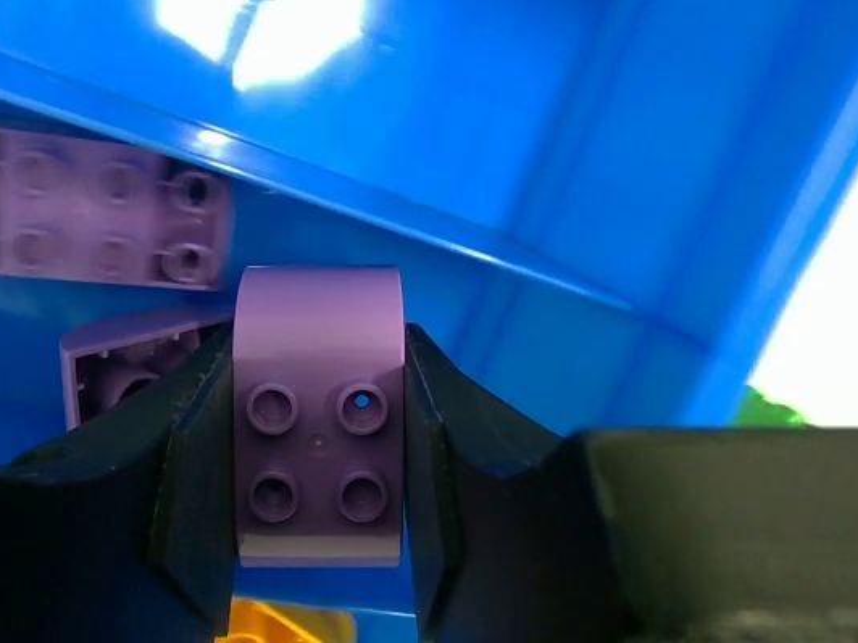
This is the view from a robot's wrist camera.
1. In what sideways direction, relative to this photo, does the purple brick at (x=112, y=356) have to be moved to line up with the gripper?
right
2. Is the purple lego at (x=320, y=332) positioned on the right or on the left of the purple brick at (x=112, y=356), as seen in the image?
right
